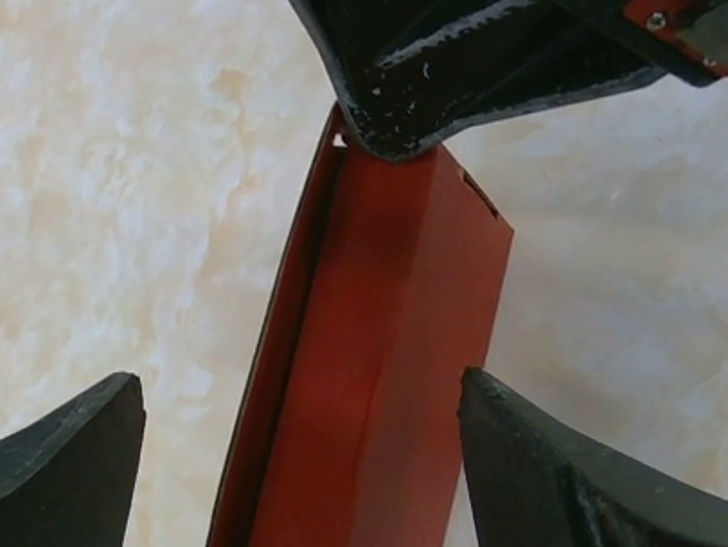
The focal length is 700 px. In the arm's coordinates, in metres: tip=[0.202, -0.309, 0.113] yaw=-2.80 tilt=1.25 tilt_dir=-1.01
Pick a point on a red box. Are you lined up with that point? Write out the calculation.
Red box: at (342, 470)
Going straight down, the gripper lands at: (333, 400)
Offset right in the image: about 0.000 m
Offset up in the image: about -0.016 m
Image right, in the arm's axes = (cos(yaw), sin(yaw)) = (cos(-2.80), sin(-2.80)) = (-0.942, -0.335)
Image up, in the arm's axes = (-sin(yaw), cos(yaw)) = (0.335, -0.942)
Move = offset right * image right + offset up * image up = 0.000 * (-0.942, -0.335) + (-0.016) * (0.335, -0.942) = (-0.005, 0.015) m
Target = tip + move = (0.202, -0.309) + (-0.005, 0.015) = (0.197, -0.294) m
Distance to move = sqrt((-0.005)^2 + 0.015^2) = 0.016 m
Lined up (within 0.02 m)? 0.016 < 0.02, so yes
